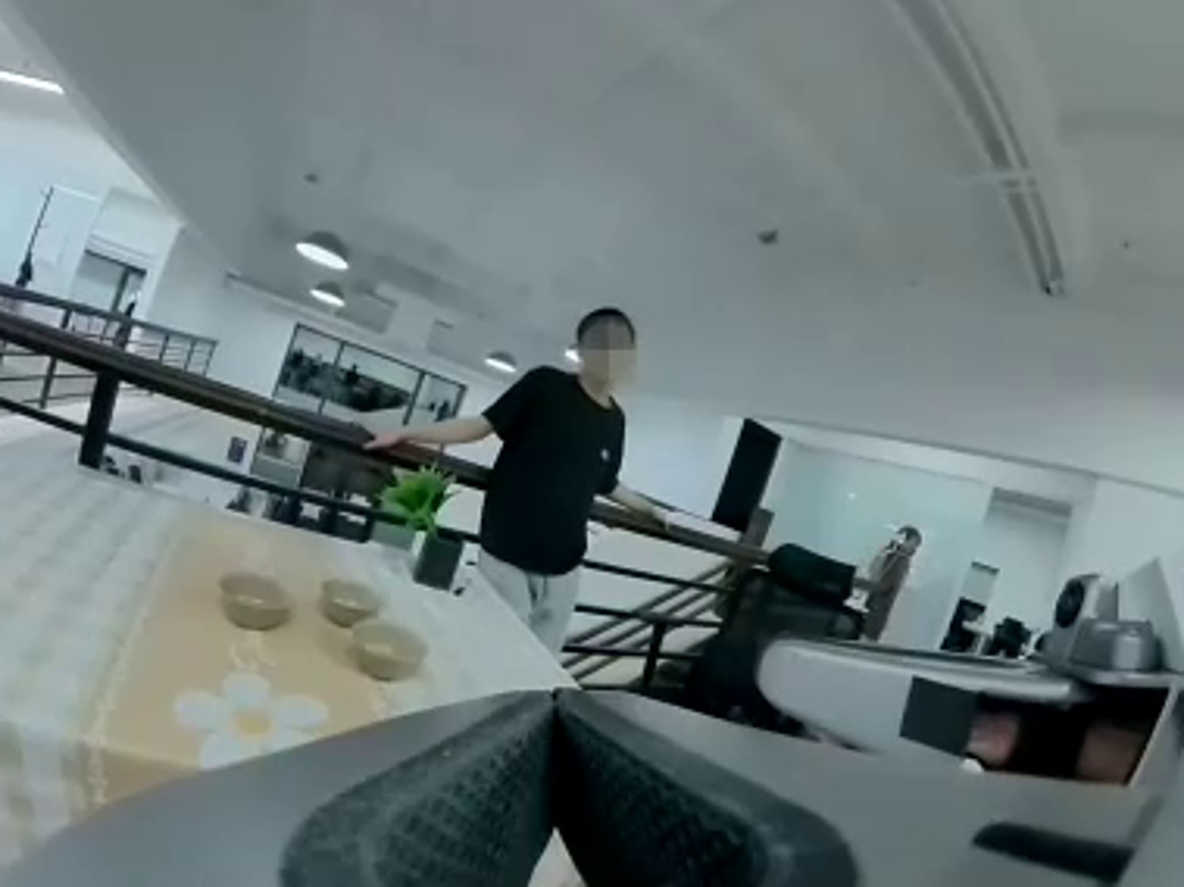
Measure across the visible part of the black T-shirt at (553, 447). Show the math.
Real size ≈ 61.5 cm
Edge pixels: (550, 573), (556, 373)
Size in the image = √((556 - 550)² + (573 - 373)²) = 200 px
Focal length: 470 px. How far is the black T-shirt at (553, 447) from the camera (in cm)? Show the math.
Depth = focal length · real size / size in the image = 470 · 61.5 / 200 = 144.5 cm
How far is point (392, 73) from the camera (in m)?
2.778
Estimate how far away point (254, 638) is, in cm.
58.2
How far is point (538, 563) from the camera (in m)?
1.394
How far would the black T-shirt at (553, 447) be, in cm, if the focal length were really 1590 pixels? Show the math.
Depth = focal length · real size / size in the image = 1590 · 61.5 / 200 = 488.9 cm
